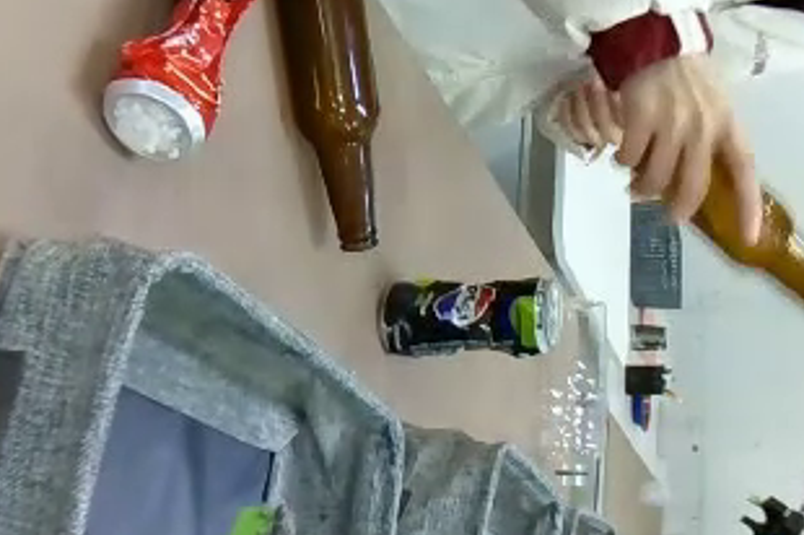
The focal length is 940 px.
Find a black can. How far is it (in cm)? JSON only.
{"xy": [429, 318], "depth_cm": 69.6}
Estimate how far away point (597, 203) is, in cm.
162.6
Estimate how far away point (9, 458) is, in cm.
31.3
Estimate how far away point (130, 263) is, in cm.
32.7
